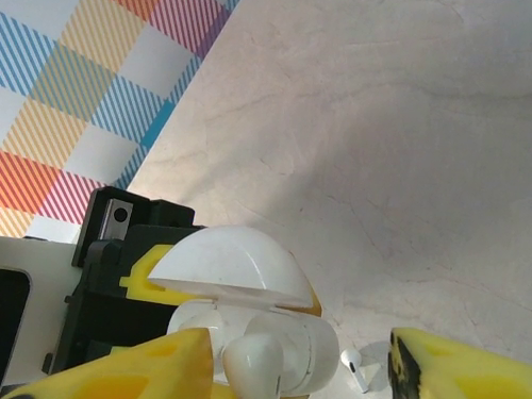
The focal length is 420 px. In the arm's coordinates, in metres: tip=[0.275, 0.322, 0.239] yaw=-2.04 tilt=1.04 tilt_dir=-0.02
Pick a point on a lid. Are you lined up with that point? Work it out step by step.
Lid: pixel (228, 264)
Spot straight below the gripper: (314, 351)
Error right in the image: about -0.012 m
Error up in the image: about 0.019 m
Image right, in the arm's axes = (cos(yaw), sin(yaw)) = (cos(-2.04), sin(-2.04)) = (-0.452, -0.892)
Image up, in the arm's axes = (-sin(yaw), cos(yaw)) = (0.892, -0.452)
Move = error right * image right + error up * image up = -0.012 * (-0.452, -0.892) + 0.019 * (0.892, -0.452) = (0.022, 0.002) m
Target = tip + move = (0.275, 0.322) + (0.022, 0.002) = (0.297, 0.324) m
Length of the move = sqrt(0.022^2 + 0.002^2) = 0.022 m
Lined up (within 0.02 m)? 0.022 >= 0.02, so no
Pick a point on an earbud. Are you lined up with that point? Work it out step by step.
Earbud: pixel (351, 358)
Spot straight below the gripper: (314, 351)
Error right in the image: about -0.115 m (measured in the arm's xy plane; from this camera angle, the point appears right of the landing spot)
Error up in the image: about 0.012 m
Image right, in the arm's axes = (cos(yaw), sin(yaw)) = (cos(-2.04), sin(-2.04)) = (-0.452, -0.892)
Image up, in the arm's axes = (-sin(yaw), cos(yaw)) = (0.892, -0.452)
Move = error right * image right + error up * image up = -0.115 * (-0.452, -0.892) + 0.012 * (0.892, -0.452) = (0.063, 0.097) m
Target = tip + move = (0.275, 0.322) + (0.063, 0.097) = (0.338, 0.419) m
Length of the move = sqrt(0.063^2 + 0.097^2) = 0.116 m
Lined up (within 0.02 m)? 0.116 >= 0.02, so no
